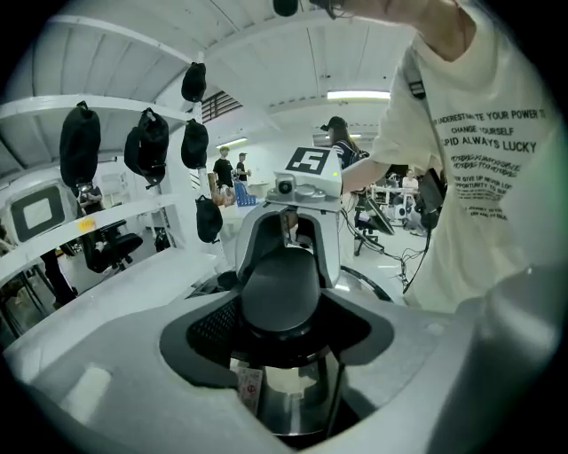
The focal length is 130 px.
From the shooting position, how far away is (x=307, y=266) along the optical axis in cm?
11.3

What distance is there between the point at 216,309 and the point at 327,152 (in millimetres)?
212

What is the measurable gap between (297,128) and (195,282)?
189.11 inches

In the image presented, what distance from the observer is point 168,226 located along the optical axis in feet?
3.087

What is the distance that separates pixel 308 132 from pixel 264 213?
4838mm

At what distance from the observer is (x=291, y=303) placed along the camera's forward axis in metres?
0.088

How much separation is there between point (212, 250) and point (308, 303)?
2.833 feet

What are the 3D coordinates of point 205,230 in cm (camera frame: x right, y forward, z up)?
(-39.2, 64.7, -3.2)

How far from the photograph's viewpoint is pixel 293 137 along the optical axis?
3.926m

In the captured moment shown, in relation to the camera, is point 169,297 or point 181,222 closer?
point 169,297

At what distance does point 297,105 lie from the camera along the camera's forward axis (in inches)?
98.64

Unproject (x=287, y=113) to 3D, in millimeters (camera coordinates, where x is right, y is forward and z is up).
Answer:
(189, 2812, 2837)

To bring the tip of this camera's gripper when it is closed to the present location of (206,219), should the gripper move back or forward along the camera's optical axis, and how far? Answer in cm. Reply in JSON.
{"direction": "forward", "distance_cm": 52.0}

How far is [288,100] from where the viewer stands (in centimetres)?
247.1

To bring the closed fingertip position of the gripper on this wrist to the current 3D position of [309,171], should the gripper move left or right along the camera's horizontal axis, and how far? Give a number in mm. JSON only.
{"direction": "right", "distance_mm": 29}

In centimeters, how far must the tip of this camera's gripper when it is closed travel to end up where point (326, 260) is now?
4.2

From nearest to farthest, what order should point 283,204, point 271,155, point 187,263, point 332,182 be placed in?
point 332,182 → point 283,204 → point 187,263 → point 271,155

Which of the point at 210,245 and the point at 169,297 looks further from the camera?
the point at 210,245

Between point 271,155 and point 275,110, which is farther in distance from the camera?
point 271,155

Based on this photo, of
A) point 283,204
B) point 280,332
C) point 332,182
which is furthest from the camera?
point 283,204

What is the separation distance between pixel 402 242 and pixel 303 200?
2577mm

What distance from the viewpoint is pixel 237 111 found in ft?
9.140

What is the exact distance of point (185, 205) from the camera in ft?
3.231

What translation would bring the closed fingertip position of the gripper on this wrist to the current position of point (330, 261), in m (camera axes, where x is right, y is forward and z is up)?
(0.040, 0.011, 0.019)

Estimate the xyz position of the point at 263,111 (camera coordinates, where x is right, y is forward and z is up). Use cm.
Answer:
(-40.4, 255.6, 264.9)

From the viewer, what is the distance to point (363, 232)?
6.097 ft

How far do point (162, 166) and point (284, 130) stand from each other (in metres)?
4.541
